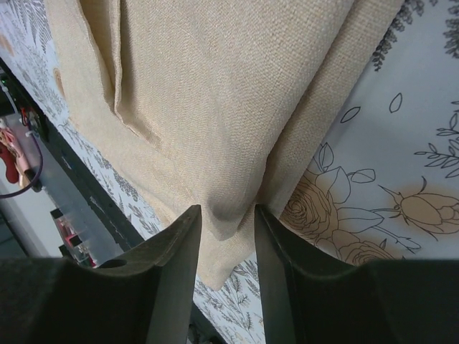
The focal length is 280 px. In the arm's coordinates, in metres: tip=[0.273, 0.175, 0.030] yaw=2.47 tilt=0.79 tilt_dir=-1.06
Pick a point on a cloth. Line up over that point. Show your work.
Cloth: at (183, 89)
Where the gripper would land: (227, 211)
Offset right in the picture ≈ -0.042 m
Offset up in the picture ≈ 0.052 m
Picture right, in the arm's axes = (cos(yaw), sin(yaw)) = (cos(2.47), sin(2.47)) = (-0.783, 0.622)
Picture up, in the arm's axes = (-sin(yaw), cos(yaw)) = (-0.622, -0.783)
Move = offset right × picture right + offset up × picture up = -0.042 × (-0.783, 0.622) + 0.052 × (-0.622, -0.783) = (0.001, -0.067) m
New position = tip + move = (0.273, 0.175) + (0.001, -0.067) = (0.274, 0.108) m
Length of the move = √(0.001² + (-0.067)²) = 0.067 m
Lined up already (within 0.02 m)? 0.067 ≥ 0.02, so no
